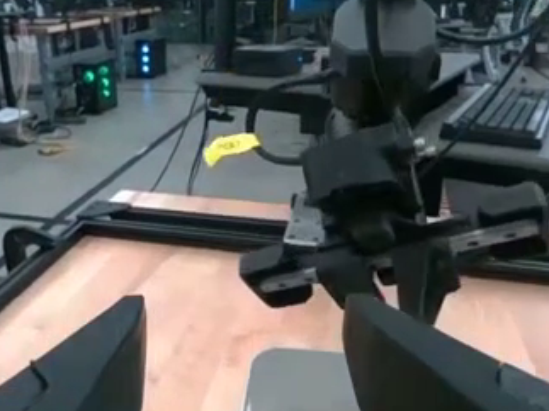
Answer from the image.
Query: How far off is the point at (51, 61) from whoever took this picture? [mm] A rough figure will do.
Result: 4296 millimeters
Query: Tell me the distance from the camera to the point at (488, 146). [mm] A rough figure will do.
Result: 958 millimeters
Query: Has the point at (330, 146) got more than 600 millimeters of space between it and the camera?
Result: No
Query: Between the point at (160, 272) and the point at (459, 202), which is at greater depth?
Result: The point at (459, 202)
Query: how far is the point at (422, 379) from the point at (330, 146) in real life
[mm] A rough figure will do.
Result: 255 millimeters
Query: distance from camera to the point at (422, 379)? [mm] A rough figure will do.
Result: 79 millimeters
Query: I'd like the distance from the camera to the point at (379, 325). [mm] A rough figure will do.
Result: 94 millimeters
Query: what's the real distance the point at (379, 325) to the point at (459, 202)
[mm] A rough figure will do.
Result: 911 millimeters
